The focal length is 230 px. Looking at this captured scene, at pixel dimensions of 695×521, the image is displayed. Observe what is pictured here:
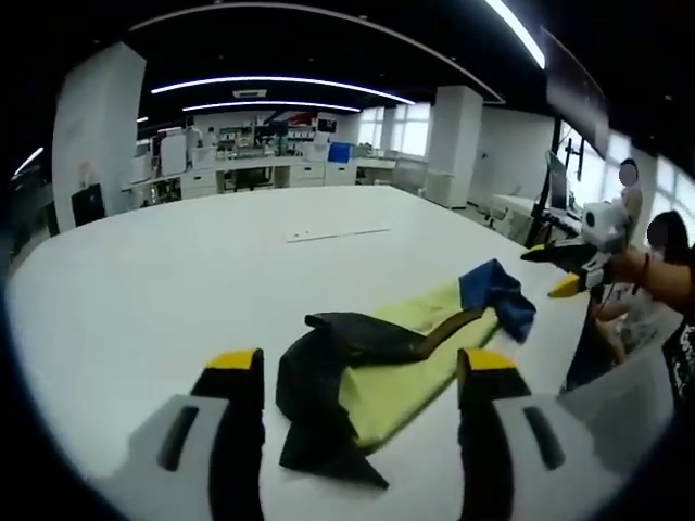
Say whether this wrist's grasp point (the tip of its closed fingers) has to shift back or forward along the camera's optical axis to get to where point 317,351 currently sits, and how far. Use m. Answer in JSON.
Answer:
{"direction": "forward", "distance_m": 0.090}

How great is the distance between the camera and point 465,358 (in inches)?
3.75

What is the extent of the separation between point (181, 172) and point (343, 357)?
246.5 cm

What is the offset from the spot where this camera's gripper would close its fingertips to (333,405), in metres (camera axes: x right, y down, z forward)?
(-0.019, 0.085, 0.053)

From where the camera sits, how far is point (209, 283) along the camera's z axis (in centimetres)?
35.2

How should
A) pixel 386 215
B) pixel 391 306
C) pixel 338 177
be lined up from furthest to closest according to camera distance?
pixel 338 177
pixel 386 215
pixel 391 306

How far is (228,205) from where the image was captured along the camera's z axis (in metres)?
0.770

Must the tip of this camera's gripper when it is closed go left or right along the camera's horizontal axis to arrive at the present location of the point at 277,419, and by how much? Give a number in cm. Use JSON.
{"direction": "left", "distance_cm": 7.7}

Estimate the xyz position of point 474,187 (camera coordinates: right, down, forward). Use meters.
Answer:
(2.749, -1.644, 4.741)

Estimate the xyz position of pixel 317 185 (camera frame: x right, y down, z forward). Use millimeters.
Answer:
(-443, -800, 2444)

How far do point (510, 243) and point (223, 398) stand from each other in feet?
2.932

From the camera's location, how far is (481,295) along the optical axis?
1.112 ft

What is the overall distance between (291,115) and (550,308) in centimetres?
735.3

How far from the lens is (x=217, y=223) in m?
0.608

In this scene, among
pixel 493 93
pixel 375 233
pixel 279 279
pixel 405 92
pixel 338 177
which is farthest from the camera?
pixel 405 92

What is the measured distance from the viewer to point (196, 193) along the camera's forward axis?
5.898ft

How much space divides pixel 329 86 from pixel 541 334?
266.08 inches

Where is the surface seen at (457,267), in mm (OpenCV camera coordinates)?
(233, 25, 499)

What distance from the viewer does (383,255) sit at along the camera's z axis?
0.518 metres

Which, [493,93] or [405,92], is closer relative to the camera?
[493,93]

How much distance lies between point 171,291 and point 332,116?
7415 millimetres

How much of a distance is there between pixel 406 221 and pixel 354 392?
623 mm

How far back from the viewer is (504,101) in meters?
3.349

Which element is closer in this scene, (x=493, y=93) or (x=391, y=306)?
(x=391, y=306)

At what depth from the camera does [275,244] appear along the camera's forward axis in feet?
1.693

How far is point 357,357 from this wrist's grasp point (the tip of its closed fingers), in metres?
0.146

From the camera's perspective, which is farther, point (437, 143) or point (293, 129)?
point (293, 129)
